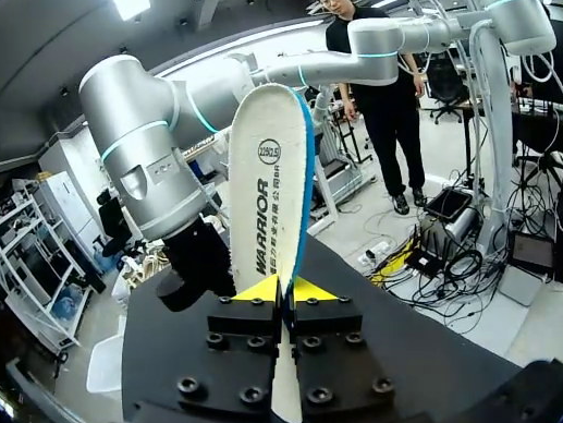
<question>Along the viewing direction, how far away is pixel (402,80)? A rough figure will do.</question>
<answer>Roughly 1.1 m.</answer>
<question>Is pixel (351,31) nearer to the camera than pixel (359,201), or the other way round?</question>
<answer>Pixel (351,31).</answer>
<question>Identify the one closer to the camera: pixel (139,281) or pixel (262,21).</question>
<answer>Pixel (139,281).</answer>
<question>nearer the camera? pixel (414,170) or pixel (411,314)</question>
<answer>Pixel (411,314).</answer>
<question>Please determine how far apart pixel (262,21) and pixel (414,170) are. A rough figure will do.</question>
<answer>Roughly 4.6 m.</answer>
